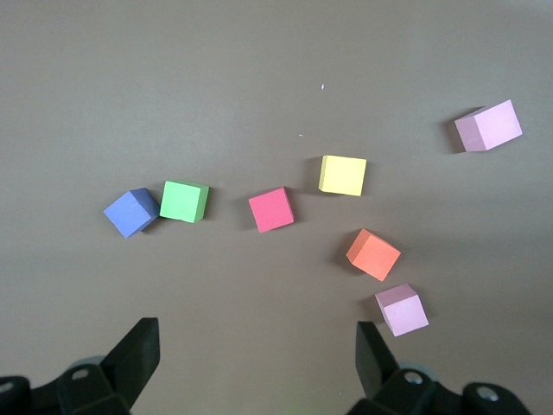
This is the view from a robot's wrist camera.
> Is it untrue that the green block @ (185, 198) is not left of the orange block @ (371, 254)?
Yes.
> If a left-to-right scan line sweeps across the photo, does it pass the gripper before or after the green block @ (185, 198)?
After.
